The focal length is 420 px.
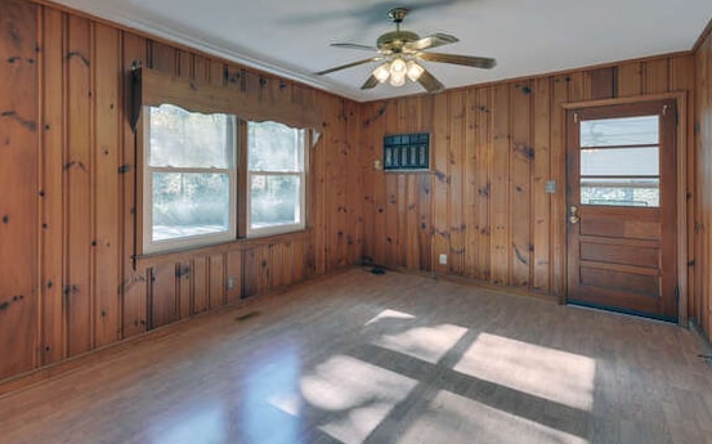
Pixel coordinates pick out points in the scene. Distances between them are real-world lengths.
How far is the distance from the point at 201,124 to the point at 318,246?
7.42ft

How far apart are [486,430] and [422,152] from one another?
4.01 m

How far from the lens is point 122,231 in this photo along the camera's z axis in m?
3.21

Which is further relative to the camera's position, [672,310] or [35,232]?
[672,310]

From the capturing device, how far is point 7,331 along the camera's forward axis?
2.53 metres

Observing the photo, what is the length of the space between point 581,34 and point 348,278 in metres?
3.60

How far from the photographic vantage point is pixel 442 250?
5595mm

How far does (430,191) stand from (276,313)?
8.95 feet

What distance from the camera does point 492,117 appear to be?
5099 millimetres

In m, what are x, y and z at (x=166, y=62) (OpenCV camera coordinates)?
(-1.62, -1.36, 3.50)

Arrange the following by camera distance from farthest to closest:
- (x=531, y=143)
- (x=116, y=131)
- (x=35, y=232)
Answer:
(x=531, y=143) → (x=116, y=131) → (x=35, y=232)

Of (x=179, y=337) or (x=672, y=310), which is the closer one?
(x=179, y=337)

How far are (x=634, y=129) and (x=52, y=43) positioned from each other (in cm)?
500

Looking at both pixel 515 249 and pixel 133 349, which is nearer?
pixel 133 349

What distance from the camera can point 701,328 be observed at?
3642 mm

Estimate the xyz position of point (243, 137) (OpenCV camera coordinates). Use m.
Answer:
(-1.16, -0.87, 4.25)

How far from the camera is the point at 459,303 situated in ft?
15.0

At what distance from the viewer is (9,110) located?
2540 millimetres

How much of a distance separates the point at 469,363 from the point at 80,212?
9.95 feet

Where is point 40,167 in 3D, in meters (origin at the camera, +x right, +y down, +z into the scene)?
(-2.12, -0.36, 2.69)

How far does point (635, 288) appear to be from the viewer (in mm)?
4244

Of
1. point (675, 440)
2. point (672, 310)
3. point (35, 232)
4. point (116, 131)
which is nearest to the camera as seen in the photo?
point (675, 440)

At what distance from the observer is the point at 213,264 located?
3987 millimetres
